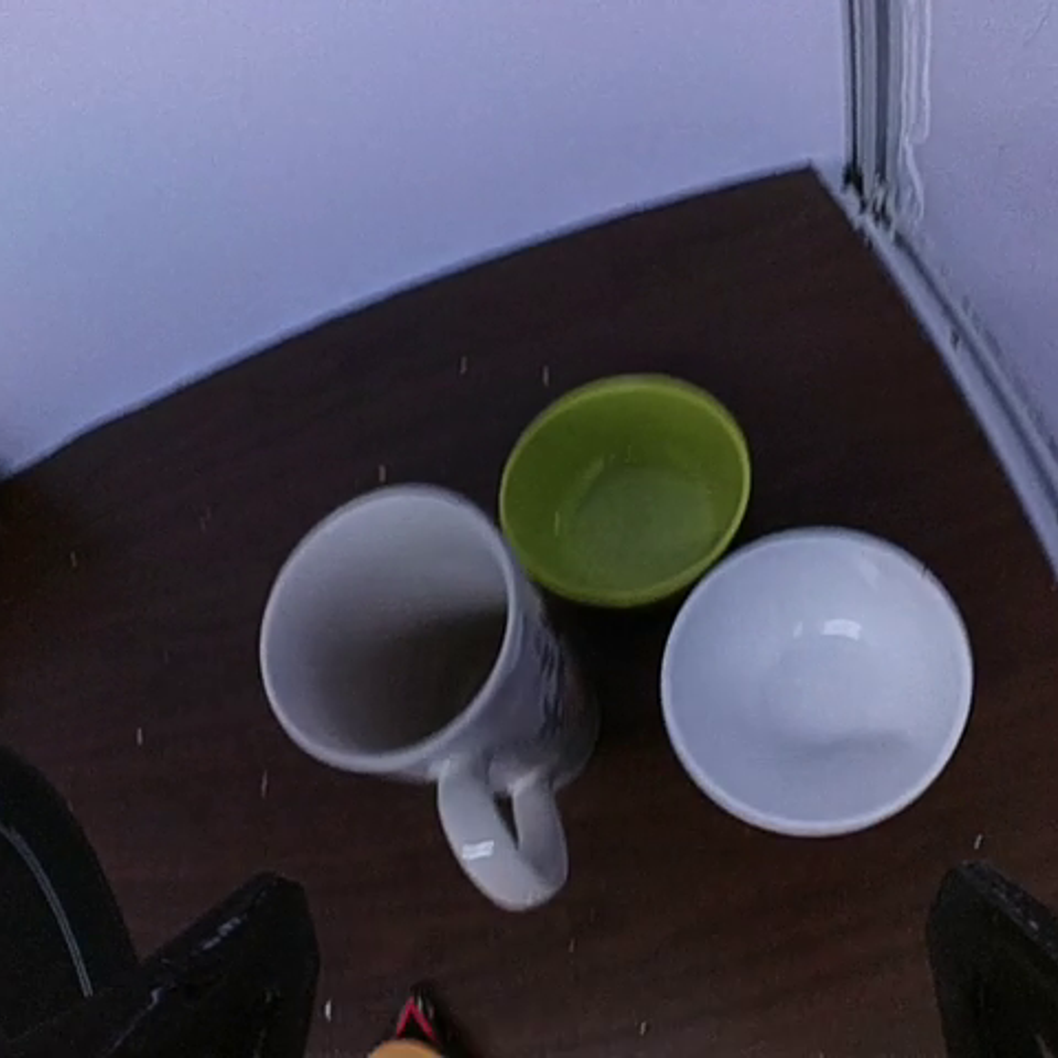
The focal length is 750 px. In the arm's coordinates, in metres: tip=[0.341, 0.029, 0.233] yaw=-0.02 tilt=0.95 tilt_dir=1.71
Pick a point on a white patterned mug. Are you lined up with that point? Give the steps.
White patterned mug: at (415, 666)
Spot straight below the gripper: (738, 917)
Offset right in the image ≈ -0.116 m
Offset up in the image ≈ 0.099 m
Image right, in the arm's axes = (cos(yaw), sin(yaw)) = (cos(-0.02), sin(-0.02)) = (1.000, -0.020)
Image up, in the arm's axes = (-sin(yaw), cos(yaw)) = (0.020, 1.000)
Move = offset right · image right + offset up · image up = -0.116 · (1.000, -0.020) + 0.099 · (0.020, 1.000) = (-0.114, 0.101) m
Goal = tip + move = (0.341, 0.029) + (-0.114, 0.101) = (0.227, 0.130) m
Length of the move = √((-0.114)² + 0.101²) = 0.152 m
Lined up (within 0.02 m)? 0.152 ≥ 0.02, so no
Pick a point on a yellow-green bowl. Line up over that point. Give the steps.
Yellow-green bowl: at (627, 483)
Spot straight below the gripper: (738, 917)
Offset right in the image ≈ -0.040 m
Offset up in the image ≈ 0.212 m
Image right, in the arm's axes = (cos(yaw), sin(yaw)) = (cos(-0.02), sin(-0.02)) = (1.000, -0.020)
Image up, in the arm's axes = (-sin(yaw), cos(yaw)) = (0.020, 1.000)
Move = offset right · image right + offset up · image up = -0.040 · (1.000, -0.020) + 0.212 · (0.020, 1.000) = (-0.036, 0.213) m
Goal = tip + move = (0.341, 0.029) + (-0.036, 0.213) = (0.305, 0.242) m
Length of the move = √((-0.036)² + 0.213²) = 0.216 m
Lined up already (within 0.02 m)? 0.216 ≥ 0.02, so no
